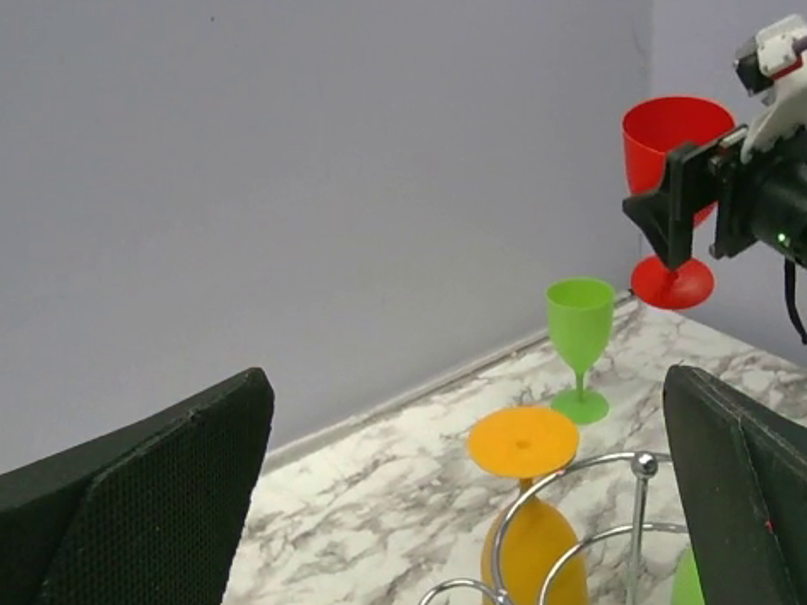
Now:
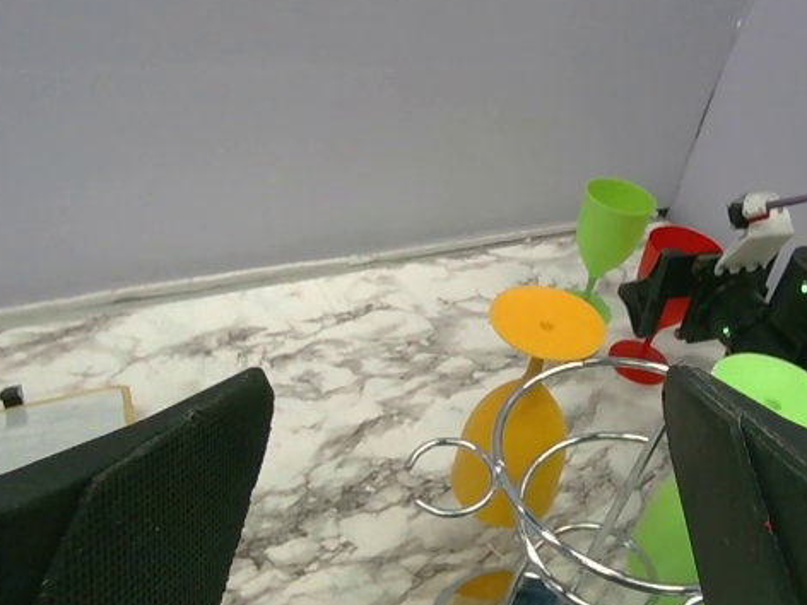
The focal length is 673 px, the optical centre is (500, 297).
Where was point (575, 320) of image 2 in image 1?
[551, 432]
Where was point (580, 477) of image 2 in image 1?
[616, 575]
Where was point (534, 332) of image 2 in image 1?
[512, 454]
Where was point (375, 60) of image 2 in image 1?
[324, 237]
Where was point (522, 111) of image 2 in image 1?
[472, 241]
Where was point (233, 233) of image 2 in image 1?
hidden
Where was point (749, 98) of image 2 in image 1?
hidden
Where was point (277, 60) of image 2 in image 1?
[236, 263]
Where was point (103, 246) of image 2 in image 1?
hidden
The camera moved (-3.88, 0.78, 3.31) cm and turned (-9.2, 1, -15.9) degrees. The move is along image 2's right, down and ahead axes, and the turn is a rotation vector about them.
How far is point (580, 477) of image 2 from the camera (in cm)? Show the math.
Match in image 1: (616, 575)
Lens distortion: small
With the camera's turn undone = (616, 575) rotated by (9.2, -1, 15.9) degrees = (537, 474)
Disparity in x = 537 − 580 = -43 px
Pixels from centre = 537 − 500 = 37 px
Depth = (focal length × move right − pixels from centre × move ahead) / disparity = (673 × (-3.88) − 37 × 3.31) / (-43) = (-2611.24 − 122.47) / (-43) = -2733.71 / (-43) = 63.6 cm
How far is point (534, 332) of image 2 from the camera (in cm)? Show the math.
Match in image 1: (512, 454)
Lens distortion: small
With the camera's turn undone = (512, 454) rotated by (9.2, -1, 15.9) degrees = (472, 340)
Disparity in x = 472 − 534 = -62 px
Pixels from centre = 472 − 500 = -28 px
Depth = (focal length × move right − pixels from centre × move ahead) / disparity = (673 × (-3.88) − (-28) × 3.31) / (-62) = (-2611.24 − (-92.68)) / (-62) = -2518.56 / (-62) = 40.6 cm
